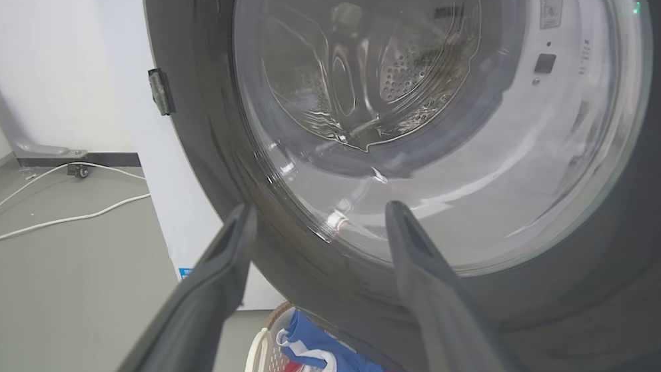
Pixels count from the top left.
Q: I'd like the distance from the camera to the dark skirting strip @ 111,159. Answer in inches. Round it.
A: 42 inches.
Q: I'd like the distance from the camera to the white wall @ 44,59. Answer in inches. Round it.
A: 35 inches.
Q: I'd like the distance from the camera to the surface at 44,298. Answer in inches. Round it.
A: 26 inches.
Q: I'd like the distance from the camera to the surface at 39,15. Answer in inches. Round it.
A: 32 inches.
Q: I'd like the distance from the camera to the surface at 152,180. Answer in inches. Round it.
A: 17 inches.
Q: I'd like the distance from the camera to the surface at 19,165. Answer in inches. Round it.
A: 41 inches.
